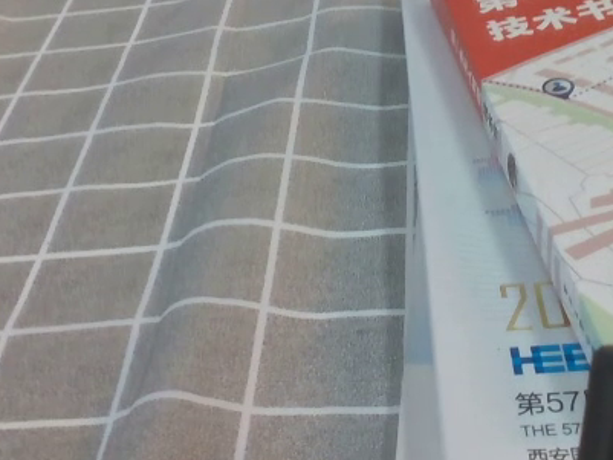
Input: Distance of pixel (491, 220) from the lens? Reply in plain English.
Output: 309 millimetres, roughly.
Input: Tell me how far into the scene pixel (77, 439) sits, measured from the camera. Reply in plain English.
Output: Approximately 294 millimetres.
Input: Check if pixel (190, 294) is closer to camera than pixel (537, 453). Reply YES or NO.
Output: NO
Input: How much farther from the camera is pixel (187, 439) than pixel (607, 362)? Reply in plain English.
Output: It's 168 millimetres deeper.
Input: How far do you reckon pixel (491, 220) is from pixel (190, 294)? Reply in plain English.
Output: Looks like 106 millimetres.
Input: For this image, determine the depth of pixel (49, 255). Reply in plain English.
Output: It's 363 millimetres away.
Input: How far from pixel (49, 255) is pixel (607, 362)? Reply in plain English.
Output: Somewhere around 287 millimetres.
